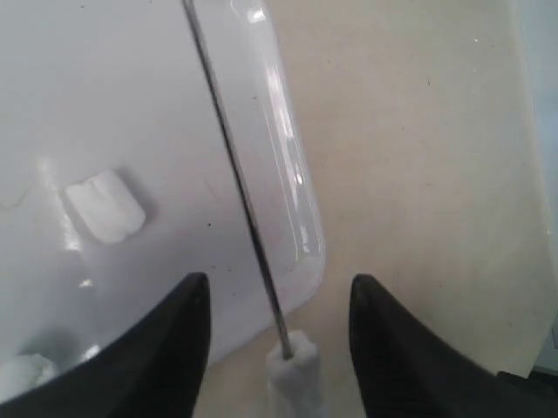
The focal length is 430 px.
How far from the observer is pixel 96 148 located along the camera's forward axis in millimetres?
181

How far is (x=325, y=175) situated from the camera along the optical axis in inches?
11.67

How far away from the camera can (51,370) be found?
0.157 meters

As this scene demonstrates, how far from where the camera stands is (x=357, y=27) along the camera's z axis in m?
0.349

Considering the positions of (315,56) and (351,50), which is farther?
(351,50)

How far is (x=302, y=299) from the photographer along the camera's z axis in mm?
252

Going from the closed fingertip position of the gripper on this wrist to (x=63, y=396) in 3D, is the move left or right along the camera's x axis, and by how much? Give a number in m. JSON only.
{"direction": "left", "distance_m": 0.033}

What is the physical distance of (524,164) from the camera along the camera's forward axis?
2.046 ft

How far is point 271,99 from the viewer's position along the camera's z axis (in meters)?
0.259

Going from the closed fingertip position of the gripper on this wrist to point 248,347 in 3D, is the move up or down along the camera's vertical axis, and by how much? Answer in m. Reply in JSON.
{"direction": "down", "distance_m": 0.052}

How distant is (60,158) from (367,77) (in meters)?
0.253

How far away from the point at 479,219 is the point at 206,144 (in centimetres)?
37.3

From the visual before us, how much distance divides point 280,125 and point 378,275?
146mm

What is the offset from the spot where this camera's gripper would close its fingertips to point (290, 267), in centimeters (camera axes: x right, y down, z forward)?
(0.6, 1.5, 13.7)

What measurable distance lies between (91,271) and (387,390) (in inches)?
5.14

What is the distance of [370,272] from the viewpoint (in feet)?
1.053

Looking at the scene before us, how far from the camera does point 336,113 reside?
1.031 feet

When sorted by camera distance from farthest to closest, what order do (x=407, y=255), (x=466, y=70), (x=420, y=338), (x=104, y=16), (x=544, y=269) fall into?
(x=544, y=269), (x=466, y=70), (x=407, y=255), (x=104, y=16), (x=420, y=338)

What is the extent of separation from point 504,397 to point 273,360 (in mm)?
192

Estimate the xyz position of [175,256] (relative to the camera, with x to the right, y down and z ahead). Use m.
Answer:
(-0.048, 0.031, 0.201)

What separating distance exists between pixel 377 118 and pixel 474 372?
11.78 inches

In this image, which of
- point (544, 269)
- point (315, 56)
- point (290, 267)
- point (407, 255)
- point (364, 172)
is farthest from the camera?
point (544, 269)

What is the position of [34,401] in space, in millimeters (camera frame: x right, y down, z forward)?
(-34, 30, 61)

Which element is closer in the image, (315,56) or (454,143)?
(315,56)

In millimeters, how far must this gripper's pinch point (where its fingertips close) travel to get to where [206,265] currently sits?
101

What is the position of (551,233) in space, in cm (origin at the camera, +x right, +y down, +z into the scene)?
(43.6, 7.1, 69.2)

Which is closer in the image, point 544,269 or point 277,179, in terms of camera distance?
point 277,179
